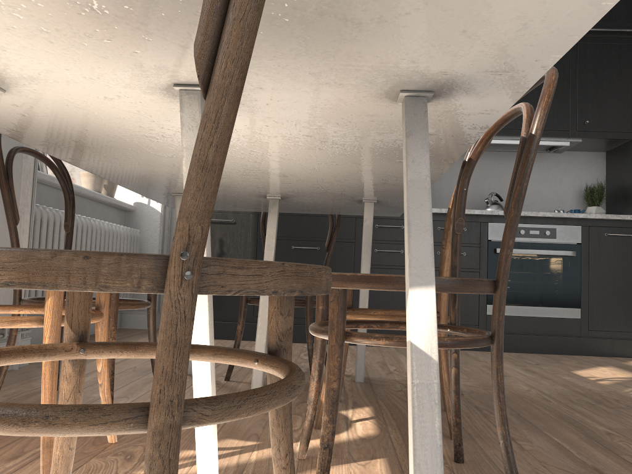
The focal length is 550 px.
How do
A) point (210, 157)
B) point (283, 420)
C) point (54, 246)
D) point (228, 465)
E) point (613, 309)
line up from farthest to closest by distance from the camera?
point (613, 309) → point (54, 246) → point (228, 465) → point (283, 420) → point (210, 157)

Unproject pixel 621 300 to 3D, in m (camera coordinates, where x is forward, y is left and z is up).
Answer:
(3.66, -2.04, -0.39)

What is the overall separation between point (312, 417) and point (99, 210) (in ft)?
9.79

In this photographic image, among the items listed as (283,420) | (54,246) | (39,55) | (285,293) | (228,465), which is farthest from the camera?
(54,246)

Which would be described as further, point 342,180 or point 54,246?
point 54,246

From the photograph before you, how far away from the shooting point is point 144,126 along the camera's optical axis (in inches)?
46.3

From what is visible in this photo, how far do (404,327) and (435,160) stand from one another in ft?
1.41

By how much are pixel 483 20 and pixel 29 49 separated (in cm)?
63

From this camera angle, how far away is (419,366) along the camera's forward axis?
28.1 inches

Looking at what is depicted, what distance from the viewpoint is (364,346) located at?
2306mm

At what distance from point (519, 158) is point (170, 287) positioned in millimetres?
860

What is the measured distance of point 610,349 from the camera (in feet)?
11.9

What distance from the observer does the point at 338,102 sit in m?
0.97

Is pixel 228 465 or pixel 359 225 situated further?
pixel 359 225

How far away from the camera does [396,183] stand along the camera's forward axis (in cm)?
174

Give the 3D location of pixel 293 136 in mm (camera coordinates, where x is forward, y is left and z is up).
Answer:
(1214, 50, 233)

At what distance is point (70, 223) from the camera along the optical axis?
6.47ft

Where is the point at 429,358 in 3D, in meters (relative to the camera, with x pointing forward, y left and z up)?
(0.72, -0.15, -0.15)

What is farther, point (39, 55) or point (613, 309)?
point (613, 309)

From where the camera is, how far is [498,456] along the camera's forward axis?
1410 mm

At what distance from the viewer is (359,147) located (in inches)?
50.8

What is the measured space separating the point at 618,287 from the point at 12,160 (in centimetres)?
361

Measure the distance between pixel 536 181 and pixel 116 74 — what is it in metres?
4.04
